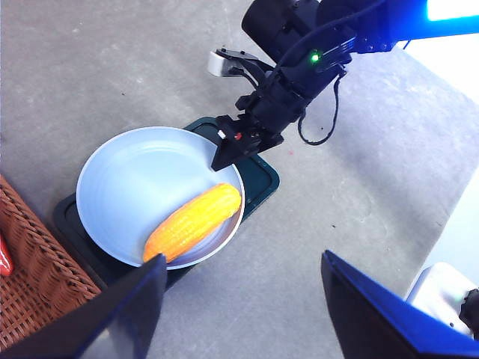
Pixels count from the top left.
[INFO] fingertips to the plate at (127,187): 35.9 cm
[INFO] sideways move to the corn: 6.1 cm to the left
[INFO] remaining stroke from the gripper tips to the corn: 24.9 cm
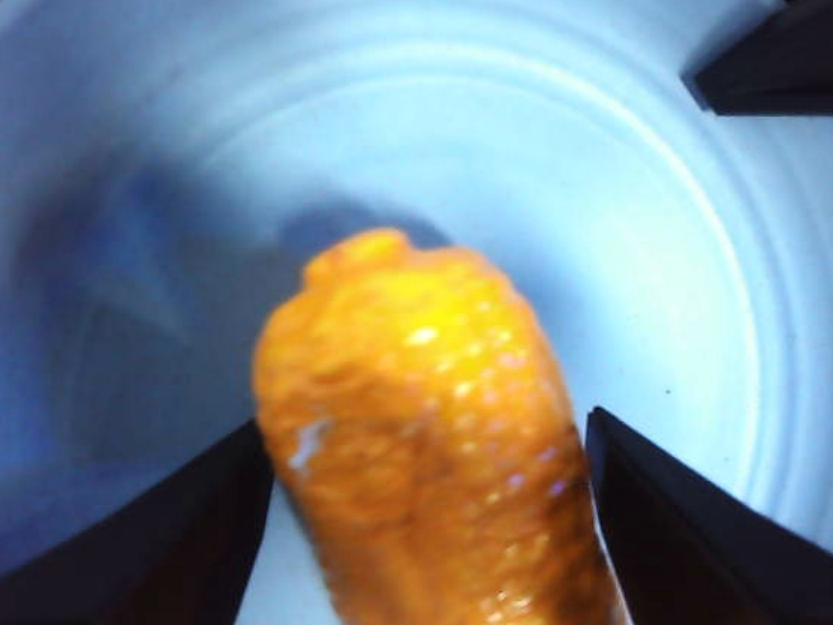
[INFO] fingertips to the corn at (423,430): 2.3 cm
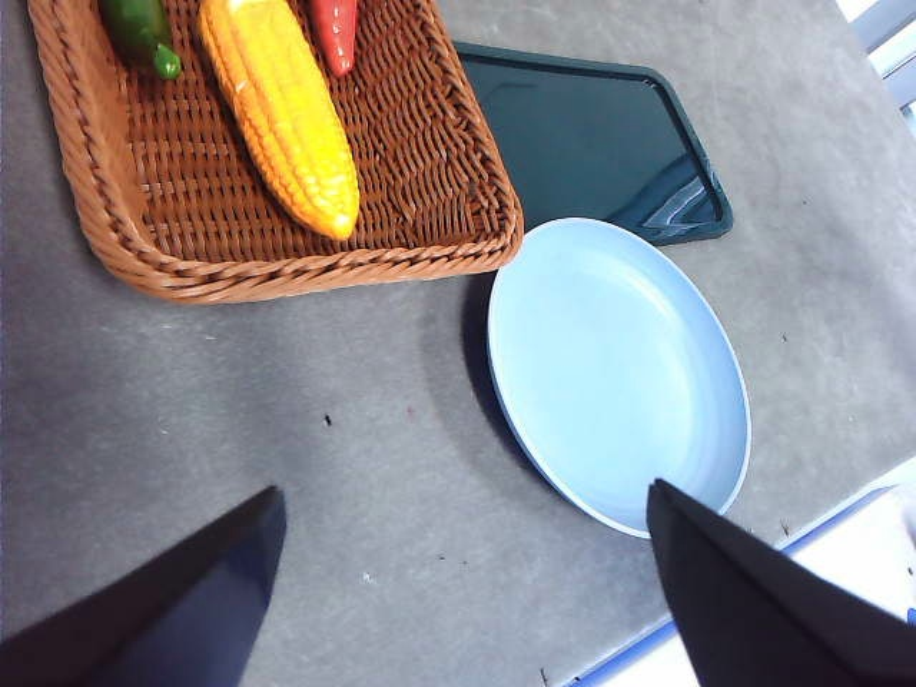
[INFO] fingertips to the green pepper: 28.6 cm
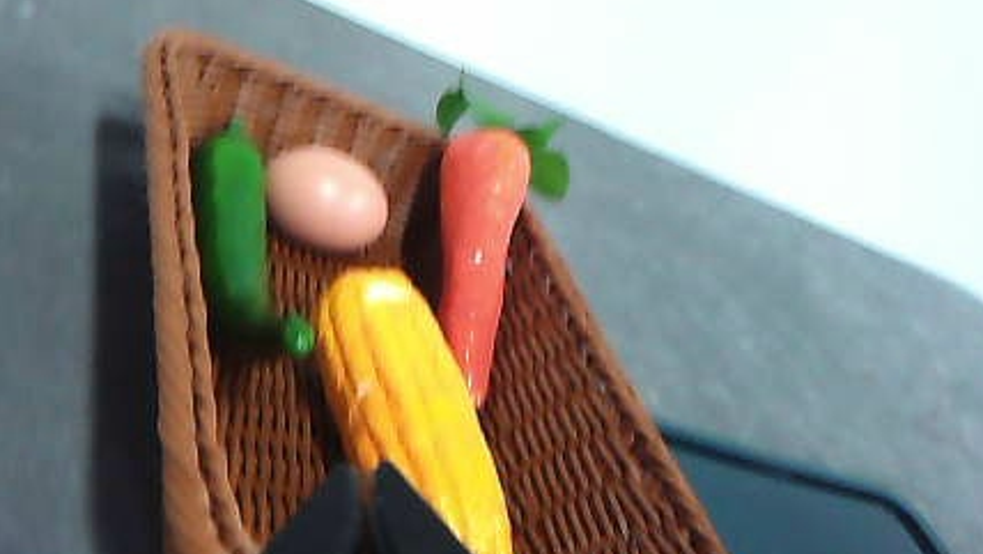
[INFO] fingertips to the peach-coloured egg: 32.5 cm
